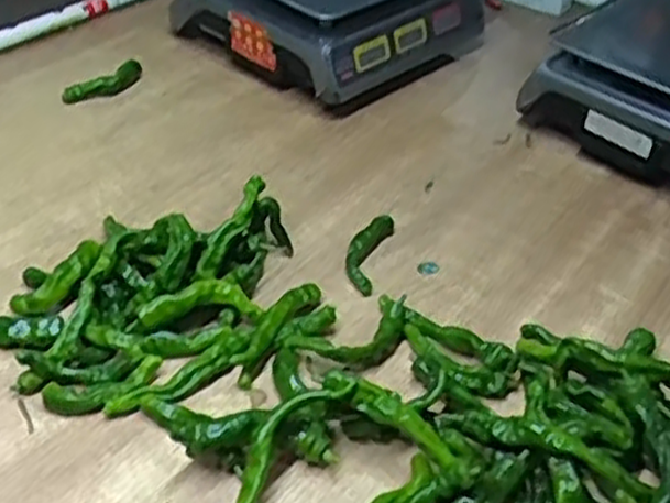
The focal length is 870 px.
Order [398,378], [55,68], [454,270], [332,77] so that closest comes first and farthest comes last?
[398,378] → [454,270] → [332,77] → [55,68]

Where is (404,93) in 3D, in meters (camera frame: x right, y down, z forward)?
(0.098, -0.224, 1.207)

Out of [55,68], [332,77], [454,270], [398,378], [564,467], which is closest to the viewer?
[564,467]

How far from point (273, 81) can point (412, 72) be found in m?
0.20

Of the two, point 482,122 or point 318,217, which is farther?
point 482,122

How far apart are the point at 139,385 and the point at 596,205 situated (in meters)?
0.58

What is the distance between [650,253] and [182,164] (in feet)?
1.78

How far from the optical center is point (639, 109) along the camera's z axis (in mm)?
1017

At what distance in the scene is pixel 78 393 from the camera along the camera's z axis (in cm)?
72.5

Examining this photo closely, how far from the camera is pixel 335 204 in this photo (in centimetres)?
97.6

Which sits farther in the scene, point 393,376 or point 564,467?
point 393,376

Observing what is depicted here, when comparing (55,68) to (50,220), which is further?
(55,68)

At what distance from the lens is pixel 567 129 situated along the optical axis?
1.10m

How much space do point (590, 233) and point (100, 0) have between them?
2.728ft

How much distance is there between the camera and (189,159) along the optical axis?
1.03 meters

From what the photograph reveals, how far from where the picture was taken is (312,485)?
681 mm

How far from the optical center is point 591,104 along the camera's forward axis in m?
1.07

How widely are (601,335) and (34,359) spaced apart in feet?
1.71

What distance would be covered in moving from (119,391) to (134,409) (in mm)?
20

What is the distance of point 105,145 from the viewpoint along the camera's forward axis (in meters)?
1.05

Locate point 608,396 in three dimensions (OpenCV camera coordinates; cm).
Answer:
(22.4, 11.8, 70.8)

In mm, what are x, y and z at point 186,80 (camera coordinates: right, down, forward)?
(-205, -235, 1189)

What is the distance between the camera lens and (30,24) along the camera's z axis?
124.5 centimetres
